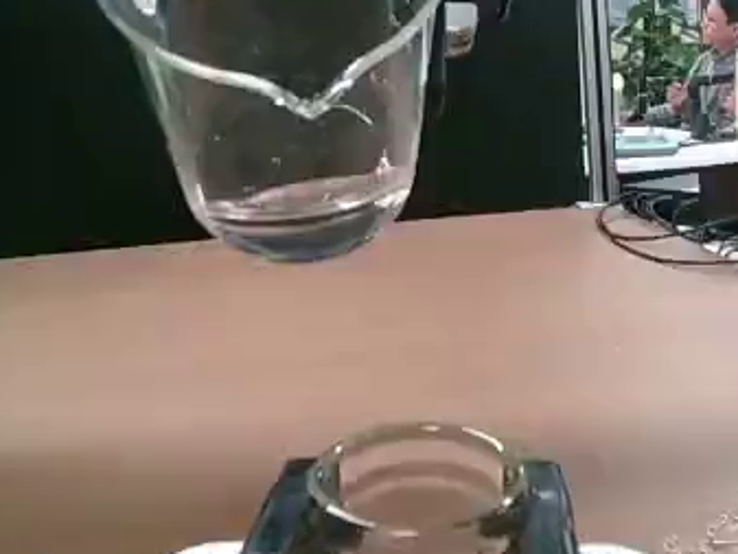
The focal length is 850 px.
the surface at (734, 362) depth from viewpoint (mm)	652
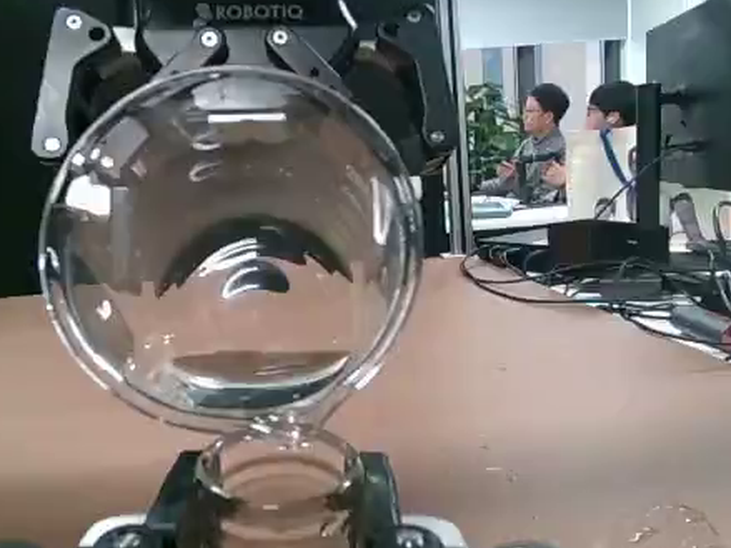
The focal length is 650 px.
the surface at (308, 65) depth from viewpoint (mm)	212
